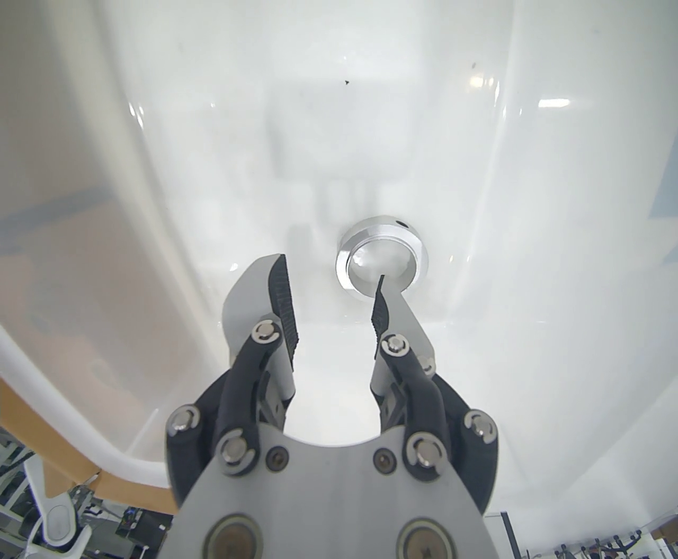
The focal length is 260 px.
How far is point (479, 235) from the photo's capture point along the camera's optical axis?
135mm

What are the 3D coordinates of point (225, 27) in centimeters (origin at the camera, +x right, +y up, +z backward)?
(-4.3, 10.5, -9.6)

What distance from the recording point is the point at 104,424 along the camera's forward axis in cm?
10.6

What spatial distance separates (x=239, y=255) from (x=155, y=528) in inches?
148.62

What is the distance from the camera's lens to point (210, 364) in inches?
7.31

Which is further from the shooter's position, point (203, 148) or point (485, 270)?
point (485, 270)

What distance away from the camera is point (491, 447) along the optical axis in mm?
66

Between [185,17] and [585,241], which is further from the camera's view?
[585,241]

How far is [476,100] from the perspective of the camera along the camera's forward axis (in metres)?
0.104

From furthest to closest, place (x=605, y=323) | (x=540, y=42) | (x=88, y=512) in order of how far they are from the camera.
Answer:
(x=88, y=512) > (x=605, y=323) > (x=540, y=42)

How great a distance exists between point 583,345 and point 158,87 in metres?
0.294

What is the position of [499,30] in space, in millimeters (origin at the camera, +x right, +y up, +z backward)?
(67, 100, -90)

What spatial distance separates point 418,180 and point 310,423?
0.233 meters

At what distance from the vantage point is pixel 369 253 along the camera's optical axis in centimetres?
14.1

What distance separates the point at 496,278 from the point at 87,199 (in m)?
0.224

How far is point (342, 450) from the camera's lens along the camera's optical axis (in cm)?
6.0

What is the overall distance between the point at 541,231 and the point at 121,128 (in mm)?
221

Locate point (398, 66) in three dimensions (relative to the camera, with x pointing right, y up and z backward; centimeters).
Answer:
(2.8, 8.9, -10.0)

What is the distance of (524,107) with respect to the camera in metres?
0.103

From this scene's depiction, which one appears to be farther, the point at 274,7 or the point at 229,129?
the point at 229,129

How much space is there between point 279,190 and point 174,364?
0.122m

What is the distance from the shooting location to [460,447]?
6.7 cm

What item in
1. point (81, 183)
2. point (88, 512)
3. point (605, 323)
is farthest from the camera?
point (88, 512)
